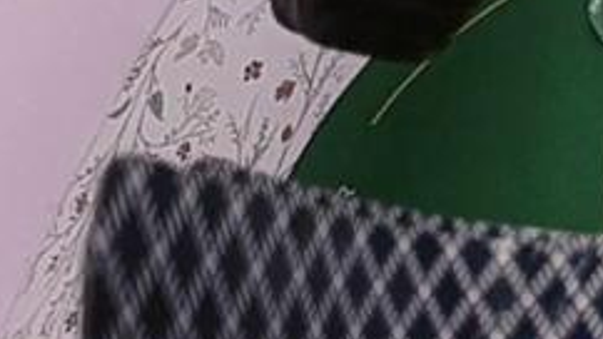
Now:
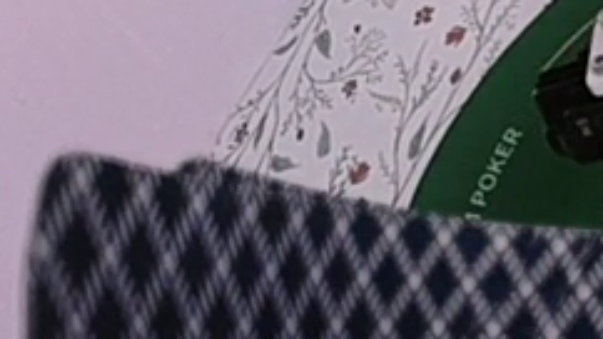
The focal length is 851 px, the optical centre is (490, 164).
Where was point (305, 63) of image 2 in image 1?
[139, 126]
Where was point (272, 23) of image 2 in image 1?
[104, 88]
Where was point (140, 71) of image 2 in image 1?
out of view
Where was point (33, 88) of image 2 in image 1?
out of view
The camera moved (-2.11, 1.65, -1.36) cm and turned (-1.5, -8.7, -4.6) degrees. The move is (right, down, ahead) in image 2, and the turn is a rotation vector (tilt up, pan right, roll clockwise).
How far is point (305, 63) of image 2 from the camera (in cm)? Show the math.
Match in image 1: (139, 126)
Lens distortion: too large to triangulate
Depth by eye ≈ 61.9 cm
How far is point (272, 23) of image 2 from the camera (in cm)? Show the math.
Match in image 1: (104, 88)
Lens distortion: too large to triangulate
Depth by eye ≈ 65.1 cm
